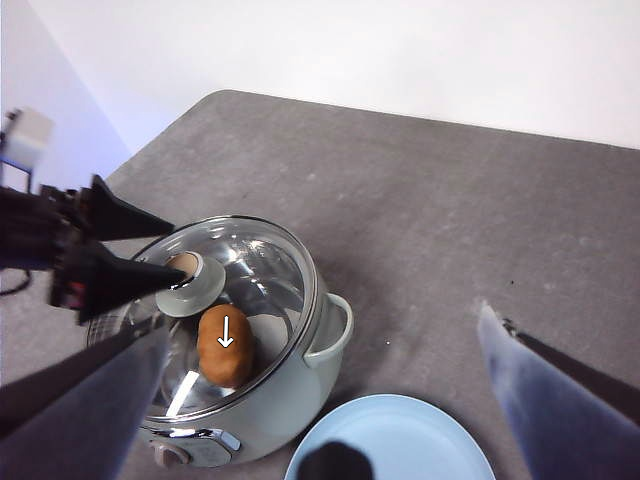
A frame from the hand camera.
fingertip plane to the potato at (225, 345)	0.279 m
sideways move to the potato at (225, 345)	Left by 0.105 m
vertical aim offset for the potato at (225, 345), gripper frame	Down by 0.199 m
